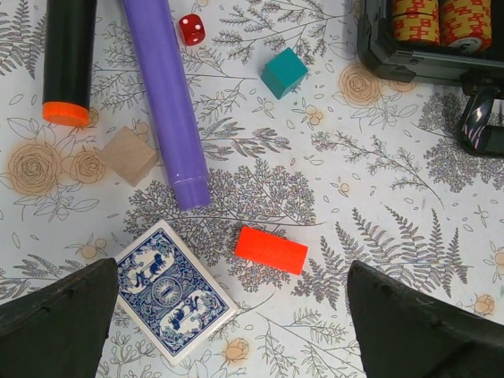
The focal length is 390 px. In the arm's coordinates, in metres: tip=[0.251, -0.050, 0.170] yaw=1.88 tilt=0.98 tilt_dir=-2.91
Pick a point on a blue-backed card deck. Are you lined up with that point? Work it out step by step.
Blue-backed card deck: at (179, 306)
Spot straight below the gripper: (207, 261)
Offset right in the picture ≈ -0.022 m
Offset up in the picture ≈ -0.033 m
Picture right, in the arm's axes = (cos(yaw), sin(yaw)) = (cos(1.88), sin(1.88)) = (-0.304, 0.953)
Picture up, in the arm's axes = (-sin(yaw), cos(yaw)) = (-0.953, -0.304)
Move = offset right × picture right + offset up × picture up = -0.022 × (-0.304, 0.953) + (-0.033) × (-0.953, -0.304) = (0.038, -0.011) m
New position = tip + move = (0.251, -0.050) + (0.038, -0.011) = (0.289, -0.061) m
Distance to move = √(0.038² + (-0.011)²) = 0.040 m
Lined up (within 0.02 m)? 0.040 ≥ 0.02, so no
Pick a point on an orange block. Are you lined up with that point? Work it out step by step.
Orange block: at (263, 247)
Spot straight below the gripper: (207, 261)
Offset right in the picture ≈ 0.041 m
Offset up in the picture ≈ 0.011 m
Picture right, in the arm's axes = (cos(yaw), sin(yaw)) = (cos(1.88), sin(1.88)) = (-0.304, 0.953)
Picture up, in the arm's axes = (-sin(yaw), cos(yaw)) = (-0.953, -0.304)
Move = offset right × picture right + offset up × picture up = 0.041 × (-0.304, 0.953) + 0.011 × (-0.953, -0.304) = (-0.023, 0.036) m
New position = tip + move = (0.251, -0.050) + (-0.023, 0.036) = (0.228, -0.014) m
Distance to move = √((-0.023)² + 0.036²) = 0.043 m
Lined up (within 0.02 m)? 0.043 ≥ 0.02, so no
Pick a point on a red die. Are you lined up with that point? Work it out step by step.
Red die: at (192, 27)
Spot straight below the gripper: (207, 261)
Offset right in the picture ≈ -0.016 m
Offset up in the picture ≈ 0.184 m
Picture right, in the arm's axes = (cos(yaw), sin(yaw)) = (cos(1.88), sin(1.88)) = (-0.304, 0.953)
Picture up, in the arm's axes = (-sin(yaw), cos(yaw)) = (-0.953, -0.304)
Move = offset right × picture right + offset up × picture up = -0.016 × (-0.304, 0.953) + 0.184 × (-0.953, -0.304) = (-0.170, -0.071) m
New position = tip + move = (0.251, -0.050) + (-0.170, -0.071) = (0.081, -0.121) m
Distance to move = √((-0.170)² + (-0.071)²) = 0.184 m
Lined up (within 0.02 m)? 0.184 ≥ 0.02, so no
